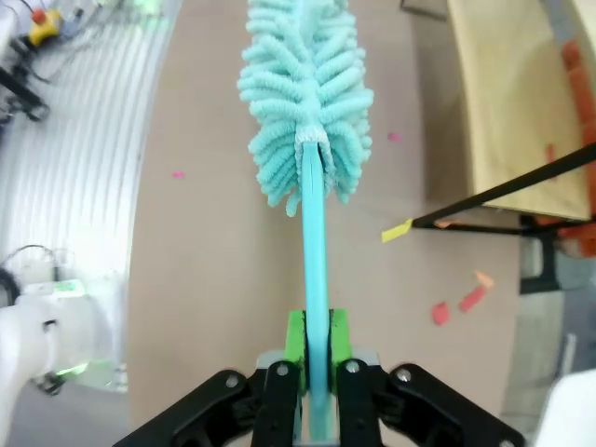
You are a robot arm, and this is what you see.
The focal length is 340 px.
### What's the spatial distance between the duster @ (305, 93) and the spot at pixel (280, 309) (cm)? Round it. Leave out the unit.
34

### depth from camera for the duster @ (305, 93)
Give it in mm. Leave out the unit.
139

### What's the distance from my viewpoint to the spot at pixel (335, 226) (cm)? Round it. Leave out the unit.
45

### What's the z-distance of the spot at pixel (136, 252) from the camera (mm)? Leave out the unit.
467

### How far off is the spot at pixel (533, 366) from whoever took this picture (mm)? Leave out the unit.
780

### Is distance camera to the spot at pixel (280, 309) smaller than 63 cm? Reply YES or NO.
YES

